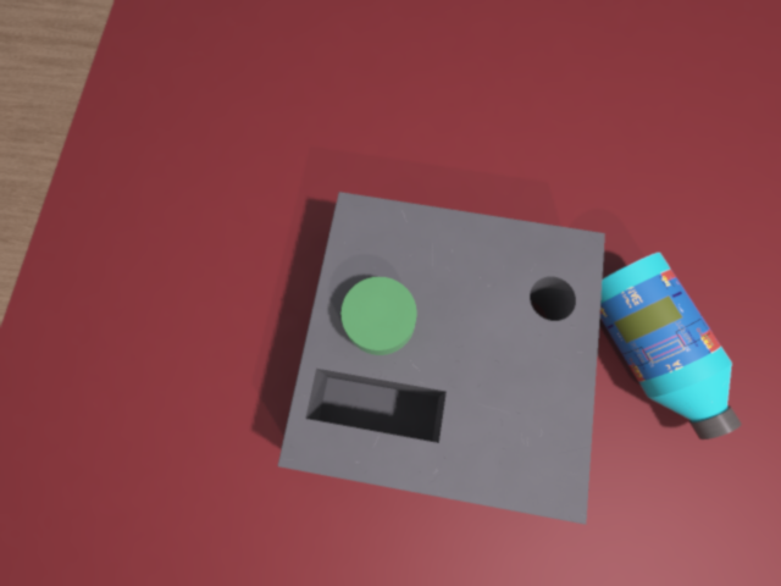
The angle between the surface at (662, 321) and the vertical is 71°.
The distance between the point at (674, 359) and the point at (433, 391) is 17.2 cm.
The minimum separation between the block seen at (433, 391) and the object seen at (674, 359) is 0.4 cm.
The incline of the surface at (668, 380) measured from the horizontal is 52°.
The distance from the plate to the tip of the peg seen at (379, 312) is 2.2 cm.
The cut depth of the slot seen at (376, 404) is 6.1 cm.
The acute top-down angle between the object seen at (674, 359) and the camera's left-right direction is 65°.
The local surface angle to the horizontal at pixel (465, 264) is 0°.
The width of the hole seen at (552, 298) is 3.3 cm.
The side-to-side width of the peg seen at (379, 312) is 5.0 cm.
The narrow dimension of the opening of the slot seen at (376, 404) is 3.4 cm.
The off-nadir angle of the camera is 16°.
